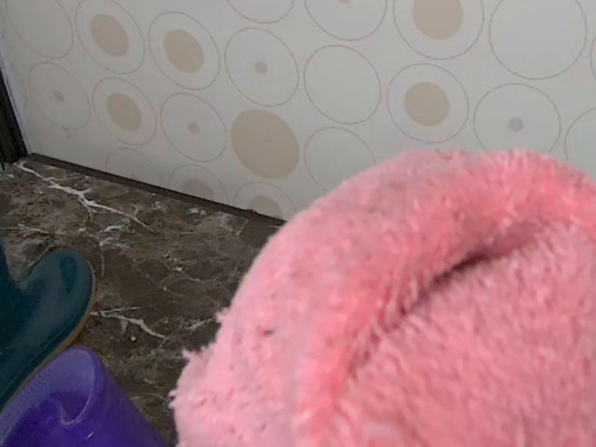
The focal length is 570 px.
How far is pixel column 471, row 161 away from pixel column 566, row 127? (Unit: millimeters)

Around 609 millimeters.

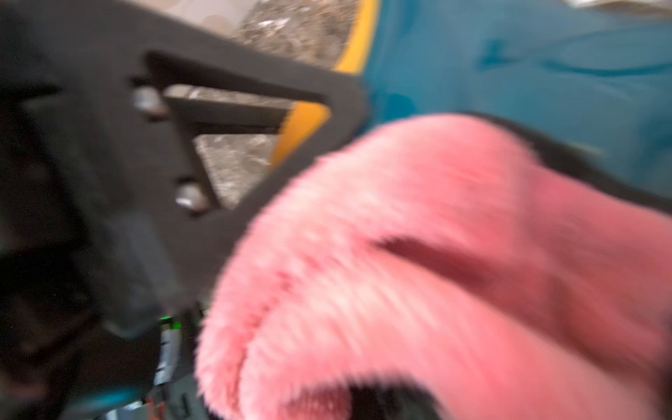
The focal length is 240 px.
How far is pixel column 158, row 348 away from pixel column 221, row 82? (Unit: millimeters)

Around 200 millimeters.

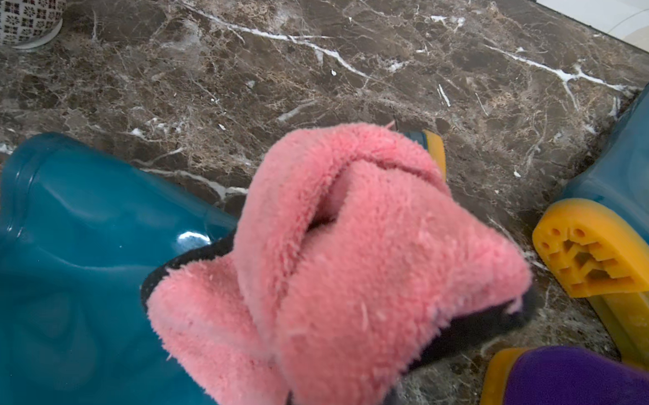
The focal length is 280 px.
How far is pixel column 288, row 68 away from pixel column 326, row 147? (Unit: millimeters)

Around 230 millimeters.

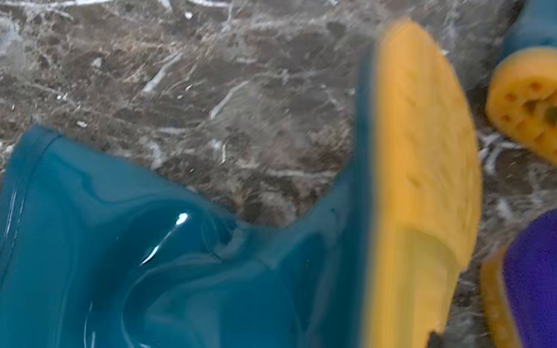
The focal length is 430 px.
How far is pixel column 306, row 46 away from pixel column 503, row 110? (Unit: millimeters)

Around 144 millimeters.

